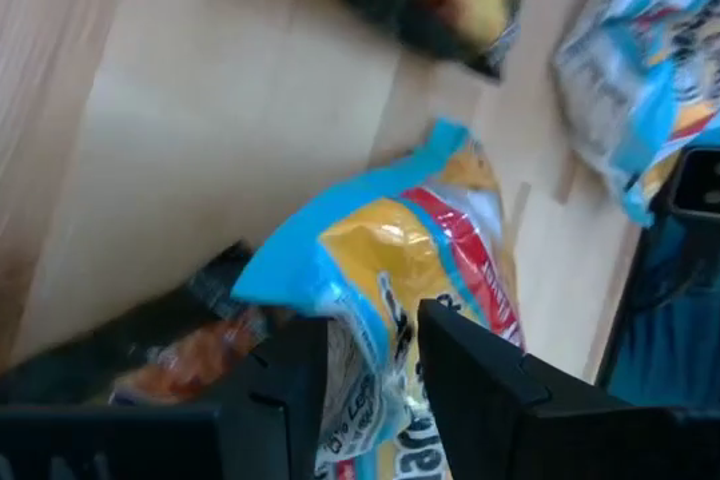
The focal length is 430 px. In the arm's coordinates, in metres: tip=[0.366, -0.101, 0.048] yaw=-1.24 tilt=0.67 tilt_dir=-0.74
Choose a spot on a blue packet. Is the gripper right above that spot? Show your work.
Blue packet: at (416, 254)
Where the gripper would land: (372, 320)
Offset right in the image ≈ 0.010 m
Offset up in the image ≈ 0.017 m
Image right, in the arm's axes = (cos(yaw), sin(yaw)) = (cos(-1.24), sin(-1.24)) = (0.325, -0.946)
Image up, in the arm's axes = (-sin(yaw), cos(yaw)) = (0.946, 0.325)
Move = offset right × image right + offset up × image up = 0.010 × (0.325, -0.946) + 0.017 × (0.946, 0.325) = (0.019, -0.004) m
New position = tip + move = (0.366, -0.101) + (0.019, -0.004) = (0.385, -0.105) m
Distance to move = √(0.019² + (-0.004)²) = 0.019 m
Lined up (within 0.02 m)? 0.019 < 0.02, so yes
